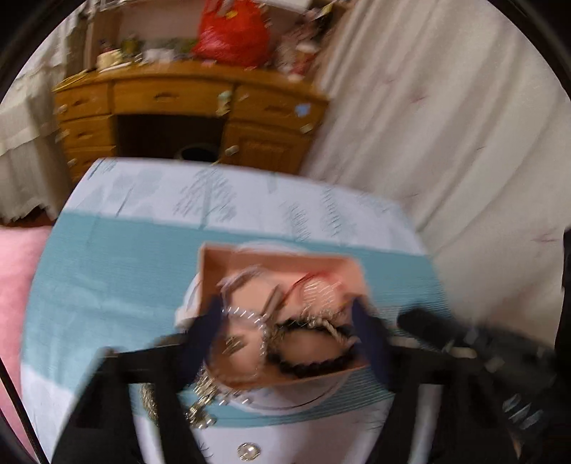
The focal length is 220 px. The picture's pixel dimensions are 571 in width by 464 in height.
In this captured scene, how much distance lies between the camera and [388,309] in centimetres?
28.3

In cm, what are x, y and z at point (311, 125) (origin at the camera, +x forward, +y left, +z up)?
(76.8, -10.7, 45.6)

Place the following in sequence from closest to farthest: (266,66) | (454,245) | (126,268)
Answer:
(126,268)
(454,245)
(266,66)

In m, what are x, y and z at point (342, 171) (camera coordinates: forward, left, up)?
(0.628, -0.176, 0.213)

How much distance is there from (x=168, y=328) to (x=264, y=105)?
2.501ft

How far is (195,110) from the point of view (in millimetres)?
649

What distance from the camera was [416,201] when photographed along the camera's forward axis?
0.442m

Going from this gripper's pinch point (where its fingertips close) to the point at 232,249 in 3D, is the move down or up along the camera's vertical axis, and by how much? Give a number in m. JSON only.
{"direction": "up", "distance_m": 0.027}

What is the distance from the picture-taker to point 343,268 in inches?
10.35

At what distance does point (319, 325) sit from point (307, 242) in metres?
0.125

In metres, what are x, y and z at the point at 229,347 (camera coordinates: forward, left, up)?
(0.194, 0.054, -0.103)

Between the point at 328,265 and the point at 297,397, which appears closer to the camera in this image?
the point at 297,397

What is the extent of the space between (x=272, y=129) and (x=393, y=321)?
76.3 centimetres

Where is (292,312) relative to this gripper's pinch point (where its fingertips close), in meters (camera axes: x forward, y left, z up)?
(0.108, -0.010, -0.045)

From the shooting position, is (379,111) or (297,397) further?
(379,111)

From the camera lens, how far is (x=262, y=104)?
26.75 inches

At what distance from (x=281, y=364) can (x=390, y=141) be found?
1.829 feet

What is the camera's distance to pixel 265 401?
0.568 feet

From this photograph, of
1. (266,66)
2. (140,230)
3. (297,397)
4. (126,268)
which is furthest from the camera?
(266,66)

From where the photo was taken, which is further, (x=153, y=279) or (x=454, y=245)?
(x=454, y=245)

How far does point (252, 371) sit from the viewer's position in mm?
187

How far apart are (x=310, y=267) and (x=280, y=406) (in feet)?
0.525

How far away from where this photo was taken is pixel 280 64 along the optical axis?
826 millimetres

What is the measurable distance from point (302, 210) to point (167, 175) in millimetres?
227

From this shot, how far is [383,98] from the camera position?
17.21 inches

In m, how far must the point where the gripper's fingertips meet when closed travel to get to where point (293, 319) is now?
0.104

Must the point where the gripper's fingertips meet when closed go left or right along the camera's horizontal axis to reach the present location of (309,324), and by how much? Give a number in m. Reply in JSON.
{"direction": "right", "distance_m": 0.027}
